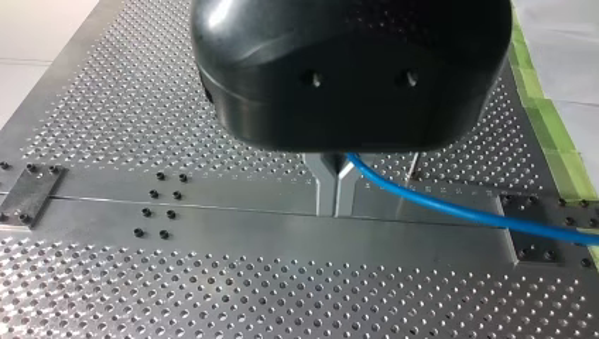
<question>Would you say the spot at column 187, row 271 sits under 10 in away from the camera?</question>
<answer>Nope</answer>
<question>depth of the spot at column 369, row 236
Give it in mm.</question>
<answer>522 mm</answer>
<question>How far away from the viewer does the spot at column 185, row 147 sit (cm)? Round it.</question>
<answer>61 cm</answer>
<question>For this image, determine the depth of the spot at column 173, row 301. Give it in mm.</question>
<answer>461 mm</answer>
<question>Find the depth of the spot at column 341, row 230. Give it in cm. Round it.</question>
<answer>53 cm</answer>
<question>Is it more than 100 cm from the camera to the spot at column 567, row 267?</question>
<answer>Nope</answer>
